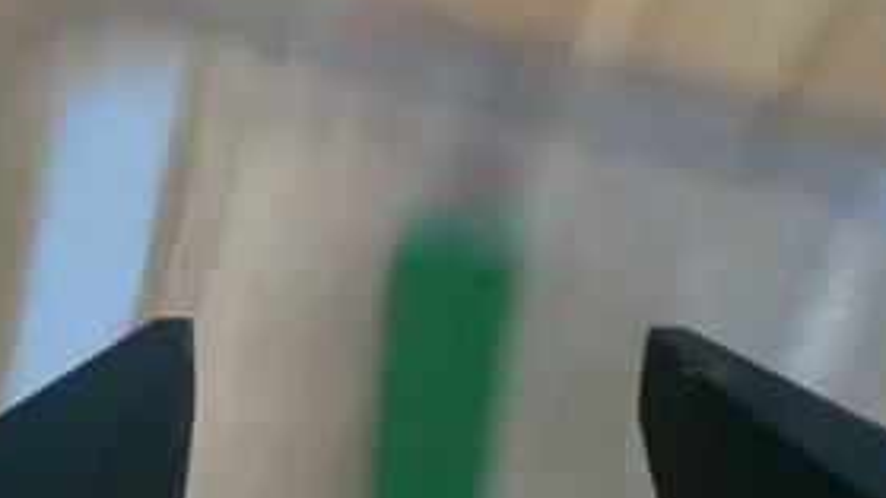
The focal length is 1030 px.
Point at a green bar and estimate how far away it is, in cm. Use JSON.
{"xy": [443, 398], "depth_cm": 23.0}
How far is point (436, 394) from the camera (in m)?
0.230
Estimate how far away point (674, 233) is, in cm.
22.2
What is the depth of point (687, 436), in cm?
9.2
